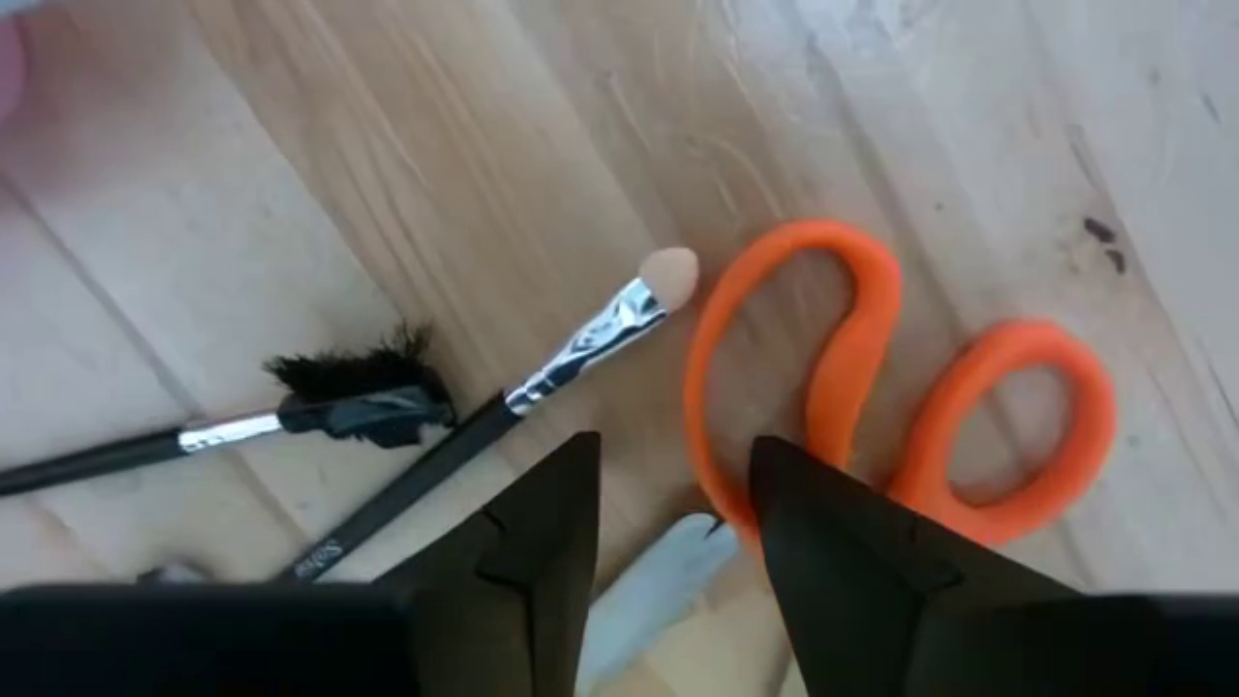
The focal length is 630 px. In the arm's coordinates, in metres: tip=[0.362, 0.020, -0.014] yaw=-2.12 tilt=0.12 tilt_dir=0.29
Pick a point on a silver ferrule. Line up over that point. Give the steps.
Silver ferrule: at (634, 312)
Where the gripper would land: (682, 459)
Error right in the picture ≈ -0.008 m
Error up in the picture ≈ 0.027 m
Picture right, in the arm's axes = (cos(yaw), sin(yaw)) = (cos(-2.12), sin(-2.12)) = (-0.522, -0.853)
Picture up, in the arm's axes = (-sin(yaw), cos(yaw)) = (0.853, -0.522)
Move = error right * picture right + error up * picture up = -0.008 * (-0.522, -0.853) + 0.027 * (0.853, -0.522) = (0.027, -0.007) m
New position = tip + move = (0.362, 0.020) + (0.027, -0.007) = (0.389, 0.013) m
Length of the move = sqrt(0.027^2 + (-0.007)^2) = 0.028 m
Lined up before the move (within 0.02 m)? 0.028 >= 0.02, so no
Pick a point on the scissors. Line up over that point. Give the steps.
Scissors: at (1021, 345)
Where the gripper would land: (682, 459)
Error right in the picture ≈ 0.052 m
Error up in the picture ≈ 0.022 m
Picture right, in the arm's axes = (cos(yaw), sin(yaw)) = (cos(-2.12), sin(-2.12)) = (-0.522, -0.853)
Picture up, in the arm's axes = (-sin(yaw), cos(yaw)) = (0.853, -0.522)
Move = error right * picture right + error up * picture up = 0.052 * (-0.522, -0.853) + 0.022 * (0.853, -0.522) = (-0.008, -0.056) m
New position = tip + move = (0.362, 0.020) + (-0.008, -0.056) = (0.354, -0.036) m
Length of the move = sqrt((-0.008)^2 + (-0.056)^2) = 0.057 m
Lined up before the move (within 0.02 m)? 0.057 >= 0.02, so no
